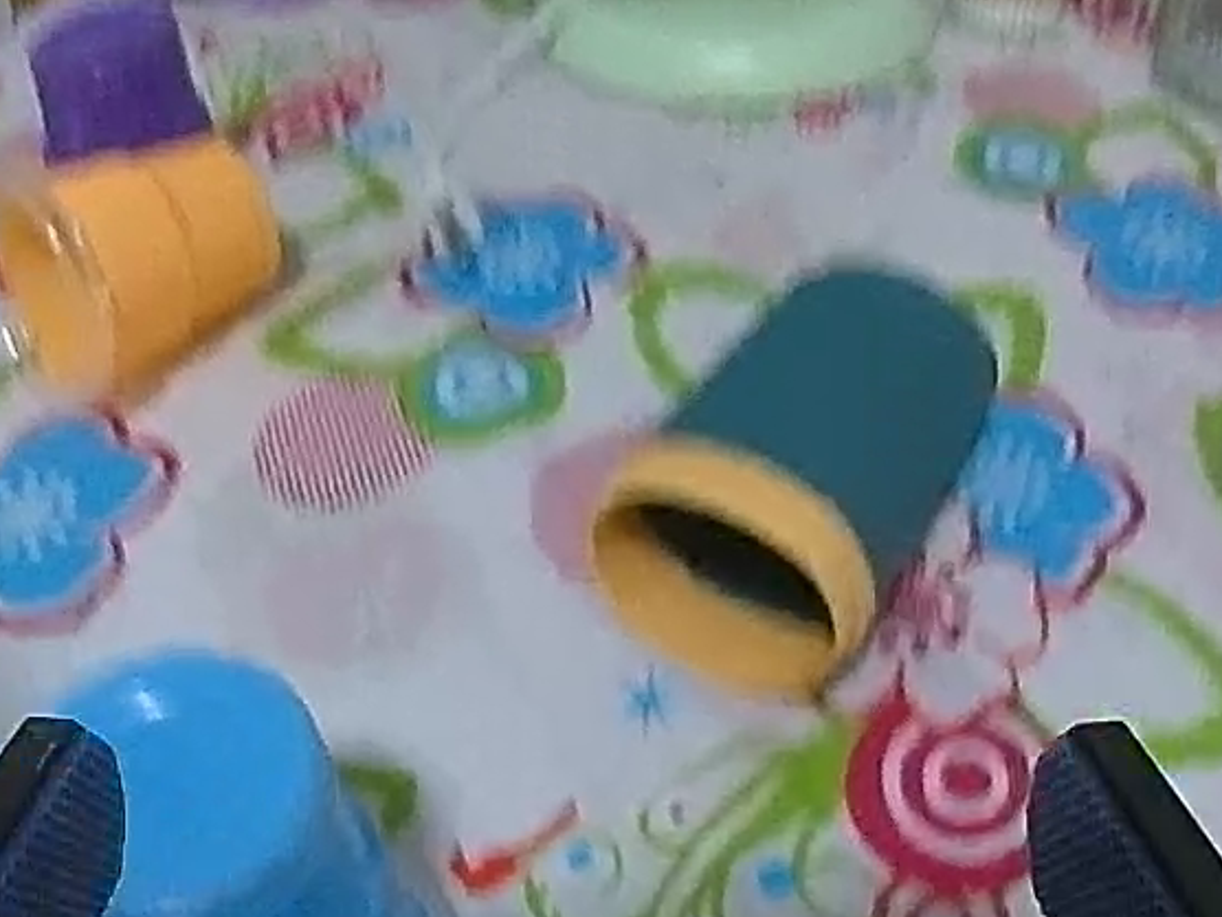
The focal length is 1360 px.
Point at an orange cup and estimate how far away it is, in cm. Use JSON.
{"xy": [137, 256], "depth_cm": 37.4}
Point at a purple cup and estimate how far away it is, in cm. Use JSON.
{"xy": [115, 73], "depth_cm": 41.7}
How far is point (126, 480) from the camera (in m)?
0.374
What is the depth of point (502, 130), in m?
0.516
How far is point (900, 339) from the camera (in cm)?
32.3
